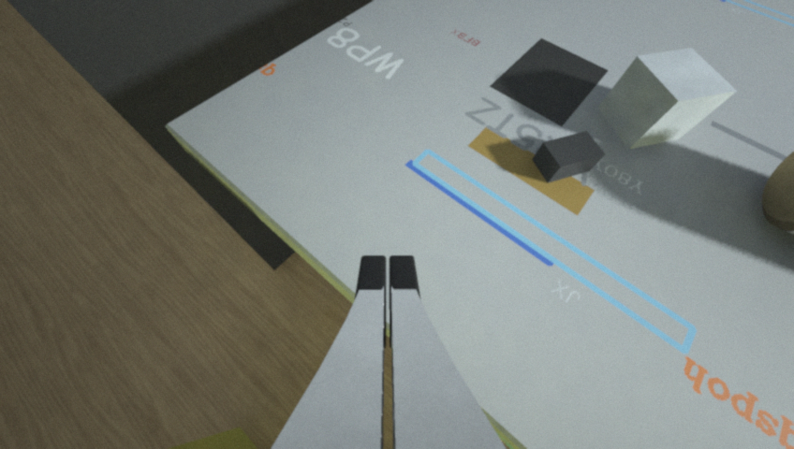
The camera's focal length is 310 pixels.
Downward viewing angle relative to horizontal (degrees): 63
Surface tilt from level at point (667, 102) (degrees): 90
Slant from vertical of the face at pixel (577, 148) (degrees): 90
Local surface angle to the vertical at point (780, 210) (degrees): 0
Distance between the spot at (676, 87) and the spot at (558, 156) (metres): 0.079
